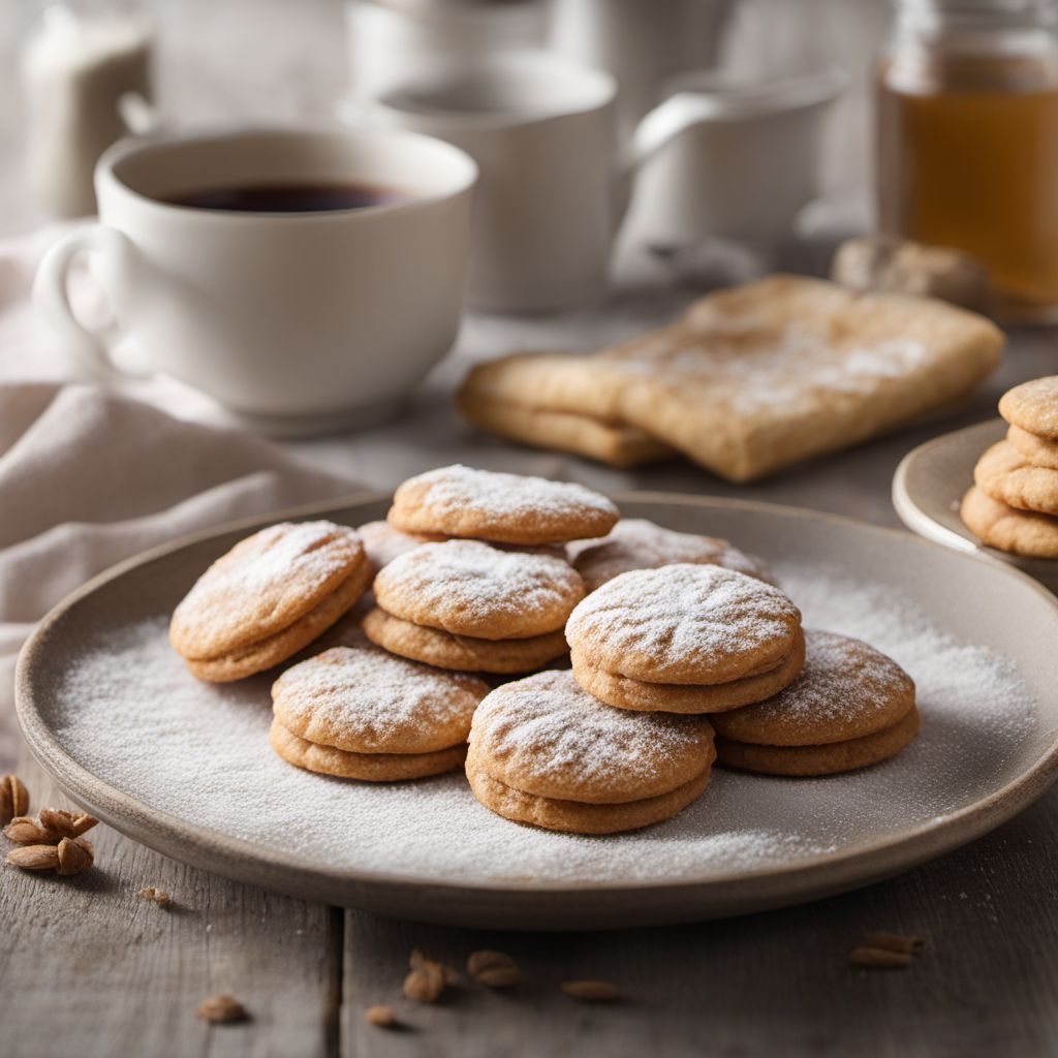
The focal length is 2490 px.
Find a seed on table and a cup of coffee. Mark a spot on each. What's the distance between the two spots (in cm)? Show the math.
Seed on table: pixel (879, 959), depth: about 51.6 cm
Cup of coffee: pixel (275, 269), depth: about 77.6 cm
Offset across the image: about 22.8 cm
Depth offset = 77.6 - 51.6 = 26.0 cm
Straight-line distance = sqrt(offset across the image^2 + depth offset^2) = sqrt(22.8^2 + 26.0^2) = 34.6 cm
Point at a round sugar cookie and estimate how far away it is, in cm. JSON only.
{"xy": [583, 743], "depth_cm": 53.5}
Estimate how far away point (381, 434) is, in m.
0.83
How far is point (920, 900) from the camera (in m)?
0.54
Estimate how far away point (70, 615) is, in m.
0.62
